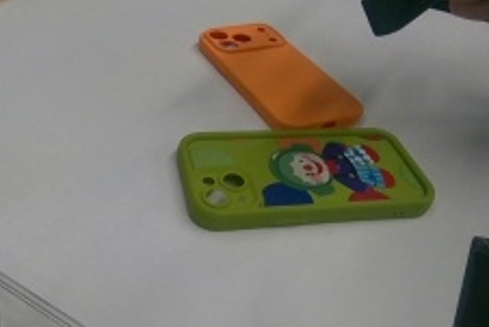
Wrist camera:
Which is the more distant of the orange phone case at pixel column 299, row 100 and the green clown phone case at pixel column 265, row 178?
the orange phone case
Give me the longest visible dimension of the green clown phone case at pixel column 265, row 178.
153 millimetres
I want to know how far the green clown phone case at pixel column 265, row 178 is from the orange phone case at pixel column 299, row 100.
99 millimetres
